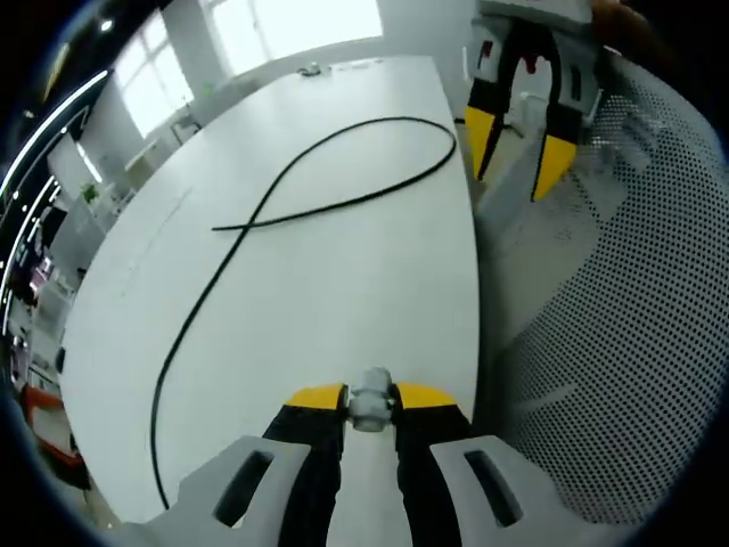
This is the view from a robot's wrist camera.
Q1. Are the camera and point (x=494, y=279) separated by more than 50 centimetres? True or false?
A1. false

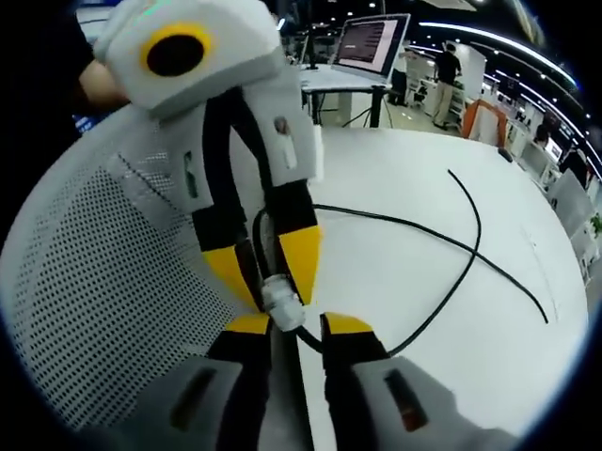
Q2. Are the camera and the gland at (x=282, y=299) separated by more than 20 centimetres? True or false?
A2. false

